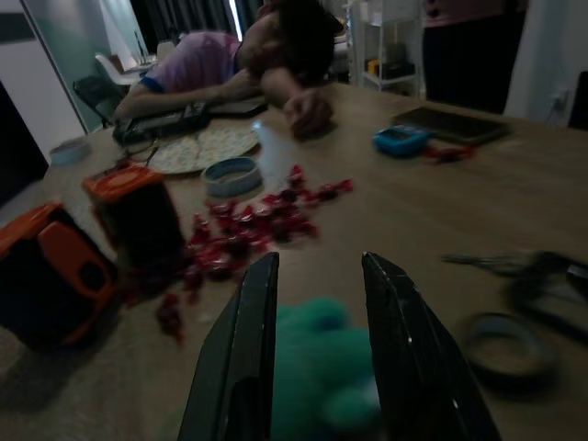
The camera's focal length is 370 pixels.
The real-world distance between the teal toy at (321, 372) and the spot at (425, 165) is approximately 0.33 meters.
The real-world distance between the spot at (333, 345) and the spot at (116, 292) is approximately 0.22 meters.
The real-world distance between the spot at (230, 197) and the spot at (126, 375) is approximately 0.26 meters.
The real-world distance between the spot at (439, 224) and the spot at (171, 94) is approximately 0.78 meters.
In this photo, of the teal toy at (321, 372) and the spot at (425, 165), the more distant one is the spot at (425, 165).
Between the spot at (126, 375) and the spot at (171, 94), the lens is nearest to the spot at (126, 375).
